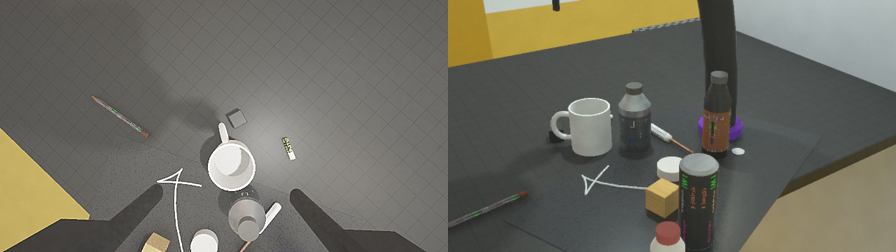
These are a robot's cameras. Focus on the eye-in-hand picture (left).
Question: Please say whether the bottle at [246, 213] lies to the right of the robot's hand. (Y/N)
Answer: Y

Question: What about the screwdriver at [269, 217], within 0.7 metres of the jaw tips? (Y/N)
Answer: Y

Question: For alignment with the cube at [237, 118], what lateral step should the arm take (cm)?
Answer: My estimate is 2.0 centimetres to the right.

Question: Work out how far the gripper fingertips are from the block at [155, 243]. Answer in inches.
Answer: Estimated at 13.4 inches.

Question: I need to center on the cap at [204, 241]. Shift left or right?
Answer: left

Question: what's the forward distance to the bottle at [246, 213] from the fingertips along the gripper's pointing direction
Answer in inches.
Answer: I'd say 6.5 inches.

